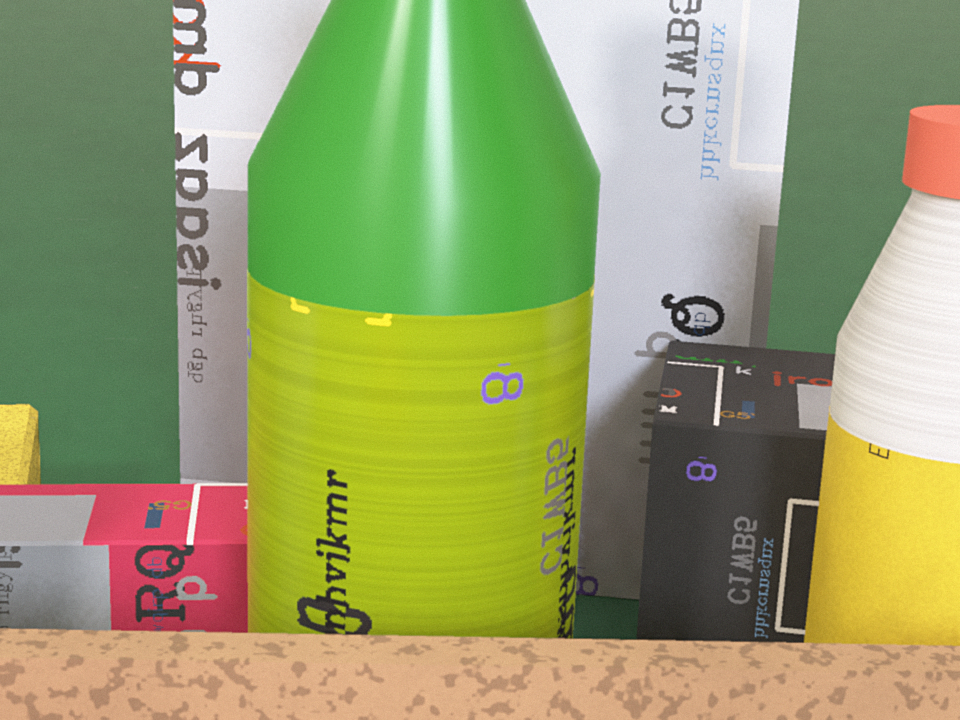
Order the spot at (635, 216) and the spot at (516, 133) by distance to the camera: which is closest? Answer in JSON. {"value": "spot at (516, 133)"}
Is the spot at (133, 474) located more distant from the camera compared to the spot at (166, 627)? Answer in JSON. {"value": true}
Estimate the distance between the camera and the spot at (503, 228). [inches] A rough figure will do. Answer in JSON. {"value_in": 11}
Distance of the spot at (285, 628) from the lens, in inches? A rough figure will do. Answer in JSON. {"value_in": 12}
